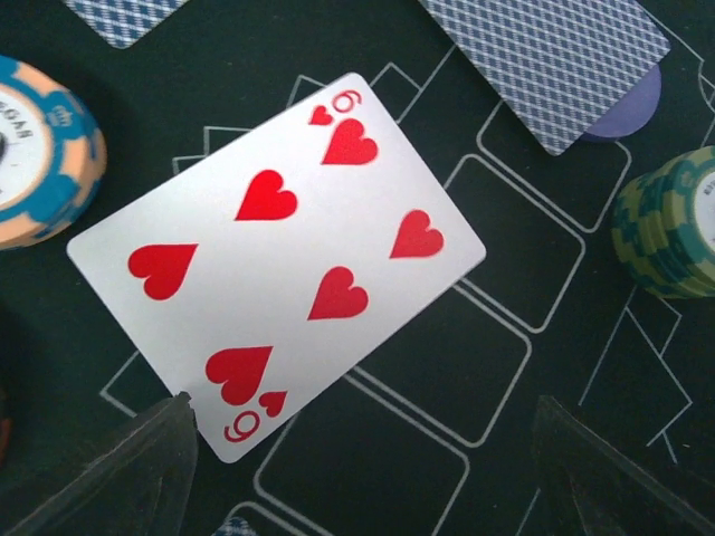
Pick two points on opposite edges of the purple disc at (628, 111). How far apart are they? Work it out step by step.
Physical size ≈ 1.1 cm
Edge pixels: (619, 101), (642, 126)
Size in pixels = √((642 - 619)² + (126 - 101)²) = 34 px
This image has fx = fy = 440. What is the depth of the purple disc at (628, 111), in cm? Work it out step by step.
Depth = focal length · physical size / size in pixels = 440 · 1.1 / 34 = 14.2 cm
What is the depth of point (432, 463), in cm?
10.9
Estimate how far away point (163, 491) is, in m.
0.082
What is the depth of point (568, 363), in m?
0.121
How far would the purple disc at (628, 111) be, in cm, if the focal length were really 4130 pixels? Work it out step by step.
Depth = focal length · physical size / size in pixels = 4130 · 1.1 / 34 = 133.6 cm
